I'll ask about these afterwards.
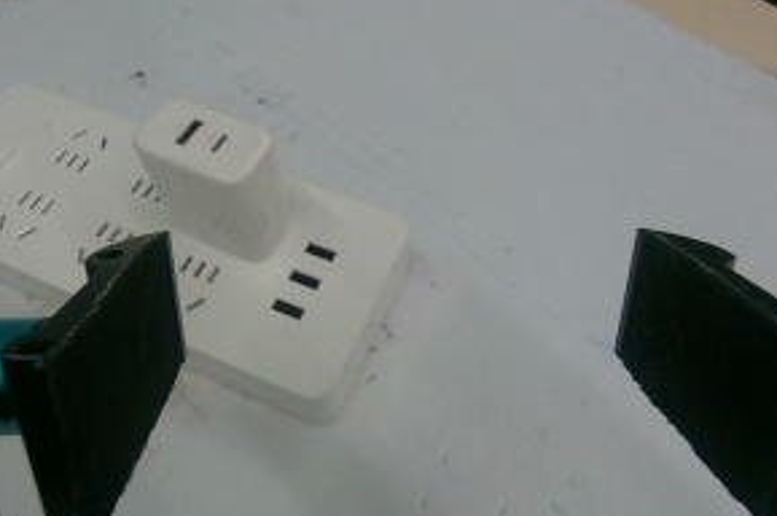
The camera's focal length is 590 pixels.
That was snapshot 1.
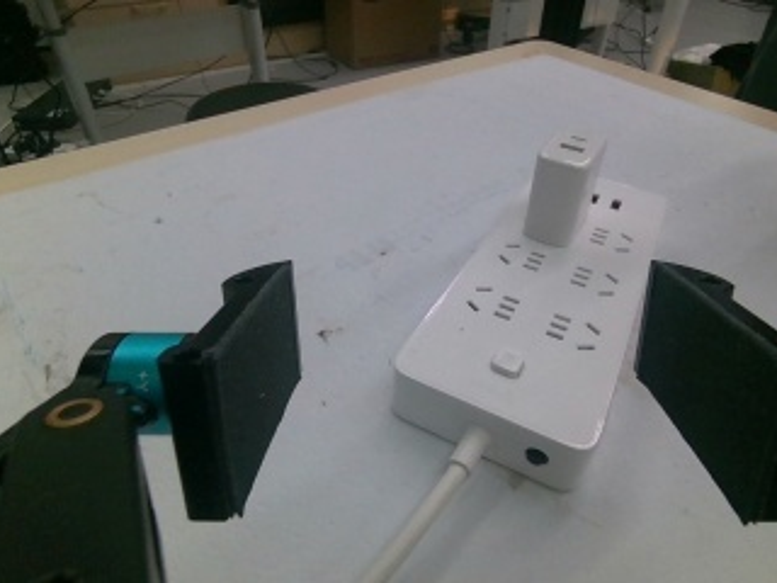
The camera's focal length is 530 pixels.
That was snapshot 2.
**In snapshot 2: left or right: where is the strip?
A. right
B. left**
A

